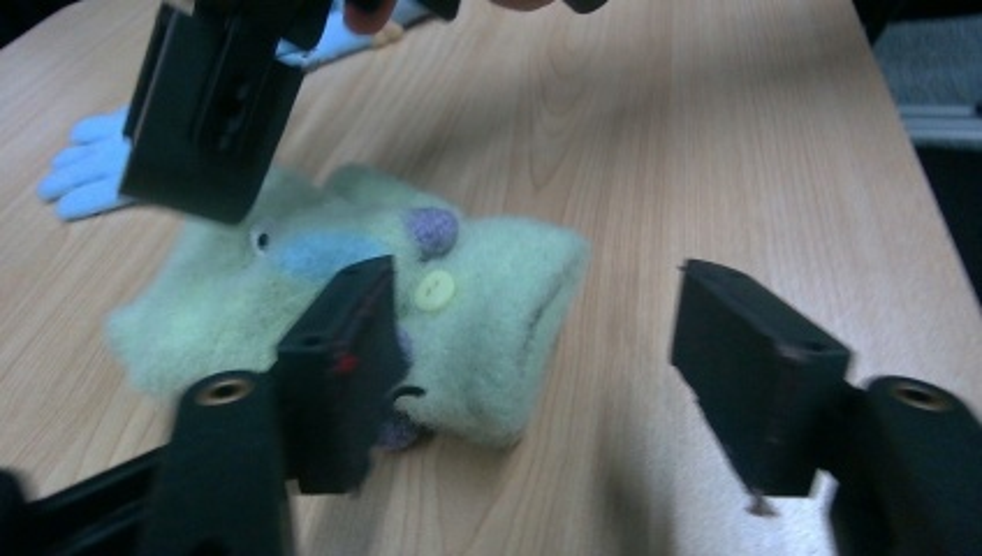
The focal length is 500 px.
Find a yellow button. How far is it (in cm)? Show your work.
Location: (436, 288)
Opposite edges: (418, 307), (451, 274)
Size in pixels = sqrt((451 - 418)**2 + (307 - 274)**2) = 47 px
Real size ~ 1.2 cm
Distance = focal length * real size / size in pixels = 500 * 1.2 / 47 = 12.8 cm
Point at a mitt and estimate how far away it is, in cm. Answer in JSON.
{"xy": [475, 341], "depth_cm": 11.9}
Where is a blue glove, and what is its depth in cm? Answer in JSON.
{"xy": [84, 174], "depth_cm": 24.7}
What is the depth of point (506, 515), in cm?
12.4
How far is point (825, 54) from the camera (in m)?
0.217
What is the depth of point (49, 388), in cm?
17.5
